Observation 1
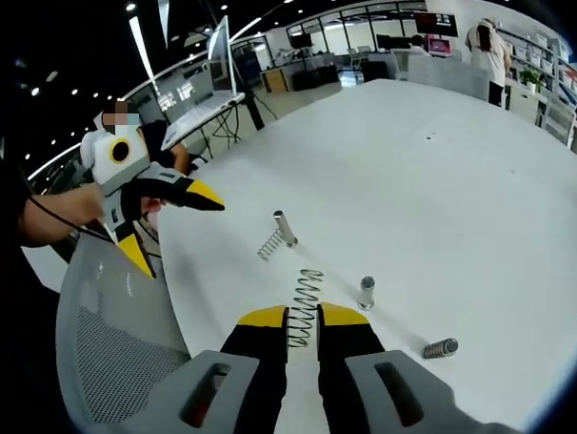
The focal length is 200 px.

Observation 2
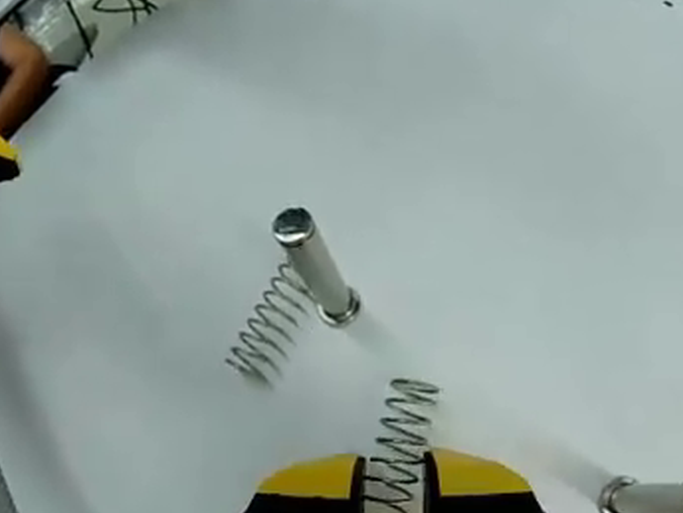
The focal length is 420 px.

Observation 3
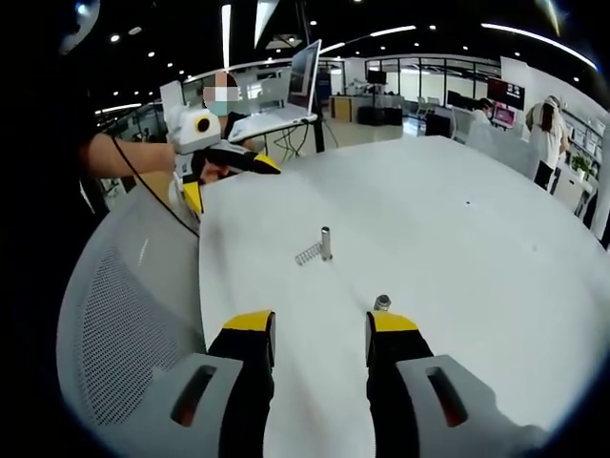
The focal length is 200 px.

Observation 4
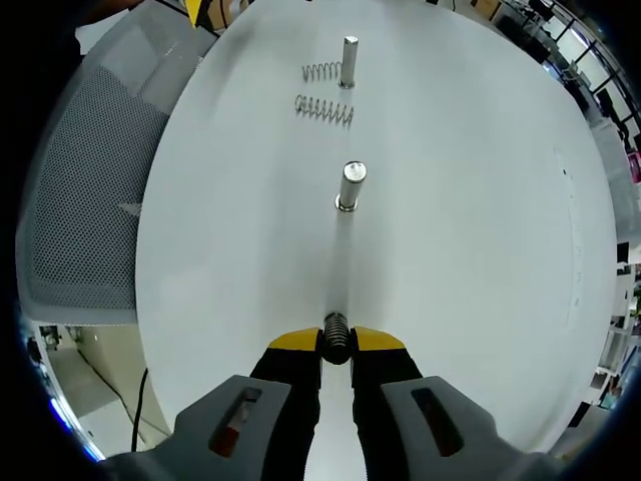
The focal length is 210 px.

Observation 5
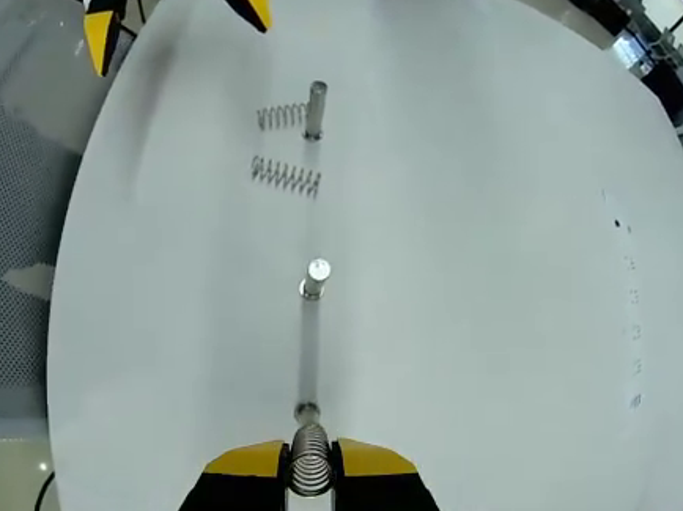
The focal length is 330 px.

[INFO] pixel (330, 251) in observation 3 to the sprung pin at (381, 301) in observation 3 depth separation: 111mm.
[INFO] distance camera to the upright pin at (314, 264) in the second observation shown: 125mm.
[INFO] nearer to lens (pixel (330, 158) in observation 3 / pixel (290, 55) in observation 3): Pixel (330, 158) in observation 3.
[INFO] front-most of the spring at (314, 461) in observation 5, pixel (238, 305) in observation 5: The spring at (314, 461) in observation 5.
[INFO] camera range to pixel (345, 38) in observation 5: 310mm.
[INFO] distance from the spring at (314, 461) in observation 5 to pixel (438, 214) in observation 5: 209mm.
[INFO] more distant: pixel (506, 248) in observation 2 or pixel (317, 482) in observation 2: Pixel (506, 248) in observation 2.
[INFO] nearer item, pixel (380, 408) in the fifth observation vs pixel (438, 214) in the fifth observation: Pixel (380, 408) in the fifth observation.
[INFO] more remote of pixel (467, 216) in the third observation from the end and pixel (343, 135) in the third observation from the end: Pixel (343, 135) in the third observation from the end.
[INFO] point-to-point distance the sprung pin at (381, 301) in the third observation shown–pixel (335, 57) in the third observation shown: 6437mm.
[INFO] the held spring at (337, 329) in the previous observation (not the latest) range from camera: 120mm.
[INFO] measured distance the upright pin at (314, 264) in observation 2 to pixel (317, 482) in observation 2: 62mm.
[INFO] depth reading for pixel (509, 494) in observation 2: 74mm.
